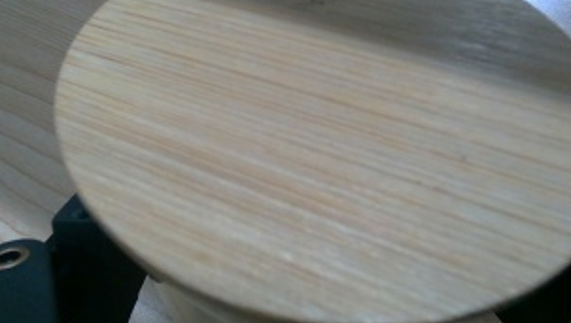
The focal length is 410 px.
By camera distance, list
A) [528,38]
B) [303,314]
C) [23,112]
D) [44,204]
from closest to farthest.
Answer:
[303,314]
[528,38]
[44,204]
[23,112]

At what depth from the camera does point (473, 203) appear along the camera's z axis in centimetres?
3.9

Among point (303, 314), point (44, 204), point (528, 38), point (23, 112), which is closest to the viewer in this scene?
point (303, 314)

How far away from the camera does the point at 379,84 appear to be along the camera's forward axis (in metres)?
0.05

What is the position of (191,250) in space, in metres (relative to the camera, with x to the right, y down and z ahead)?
(-0.008, 0.007, 0.035)

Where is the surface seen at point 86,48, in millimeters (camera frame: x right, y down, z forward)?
(-25, -14, 48)

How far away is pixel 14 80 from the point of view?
16.6 cm

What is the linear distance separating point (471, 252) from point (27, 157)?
152mm

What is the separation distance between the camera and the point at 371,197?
0.04 metres

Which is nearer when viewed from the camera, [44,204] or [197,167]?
[197,167]

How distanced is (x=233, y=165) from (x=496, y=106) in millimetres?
30

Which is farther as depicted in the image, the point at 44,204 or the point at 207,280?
the point at 44,204

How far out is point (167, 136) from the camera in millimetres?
42

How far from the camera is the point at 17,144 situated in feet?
0.48

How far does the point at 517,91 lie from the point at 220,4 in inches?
1.52

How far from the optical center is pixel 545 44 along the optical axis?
0.173 ft

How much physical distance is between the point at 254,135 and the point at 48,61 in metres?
0.17

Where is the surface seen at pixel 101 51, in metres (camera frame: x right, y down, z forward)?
(-0.023, -0.013, 0.048)

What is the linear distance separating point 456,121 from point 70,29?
198mm

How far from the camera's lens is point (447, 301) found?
0.03 m

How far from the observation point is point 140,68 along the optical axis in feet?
0.15
